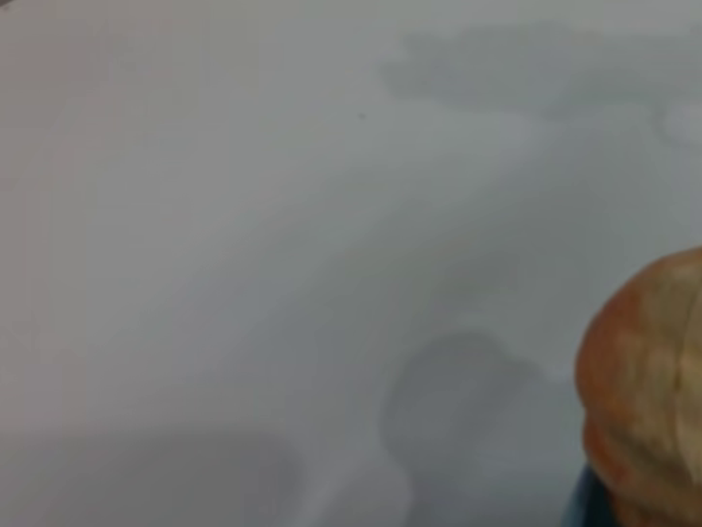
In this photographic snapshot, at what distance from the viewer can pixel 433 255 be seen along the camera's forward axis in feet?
0.966

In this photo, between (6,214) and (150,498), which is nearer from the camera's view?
(150,498)

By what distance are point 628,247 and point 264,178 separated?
138mm

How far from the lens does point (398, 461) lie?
0.249 m

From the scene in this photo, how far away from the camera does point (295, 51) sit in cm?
34.3

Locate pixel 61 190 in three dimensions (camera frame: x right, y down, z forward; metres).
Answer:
(-0.101, -0.025, 0.286)

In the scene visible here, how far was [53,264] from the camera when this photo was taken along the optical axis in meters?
0.269

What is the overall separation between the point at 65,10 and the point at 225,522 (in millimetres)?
221

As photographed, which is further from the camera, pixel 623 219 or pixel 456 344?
pixel 623 219

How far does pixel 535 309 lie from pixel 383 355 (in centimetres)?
5.9

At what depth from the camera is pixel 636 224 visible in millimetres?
317

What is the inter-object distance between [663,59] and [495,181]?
0.118 metres

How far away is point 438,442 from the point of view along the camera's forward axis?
254 millimetres

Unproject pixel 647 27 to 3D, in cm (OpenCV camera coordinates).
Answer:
(13.7, -11.0, 38.7)

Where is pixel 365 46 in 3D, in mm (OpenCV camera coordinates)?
(6, -93, 351)

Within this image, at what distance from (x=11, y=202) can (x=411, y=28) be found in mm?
184

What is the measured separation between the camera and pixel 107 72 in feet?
1.052

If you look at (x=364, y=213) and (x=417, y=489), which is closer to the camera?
(x=417, y=489)

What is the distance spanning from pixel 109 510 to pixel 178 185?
11.7cm

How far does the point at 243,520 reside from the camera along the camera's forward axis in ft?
0.761

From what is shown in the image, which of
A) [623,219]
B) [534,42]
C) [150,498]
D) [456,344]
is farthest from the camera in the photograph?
[534,42]

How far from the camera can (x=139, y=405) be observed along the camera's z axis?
0.809 ft

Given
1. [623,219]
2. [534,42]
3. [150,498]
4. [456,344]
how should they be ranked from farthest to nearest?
[534,42] > [623,219] > [456,344] > [150,498]
